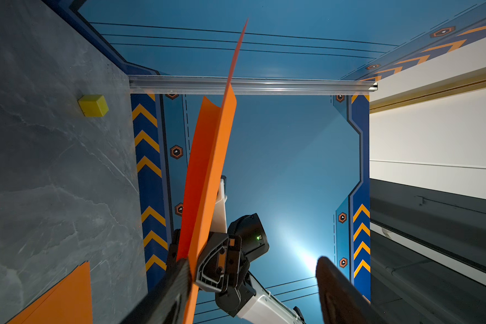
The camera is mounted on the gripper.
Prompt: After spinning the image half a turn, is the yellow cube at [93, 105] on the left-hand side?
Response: no

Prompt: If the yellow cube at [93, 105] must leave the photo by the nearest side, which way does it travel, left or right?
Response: left

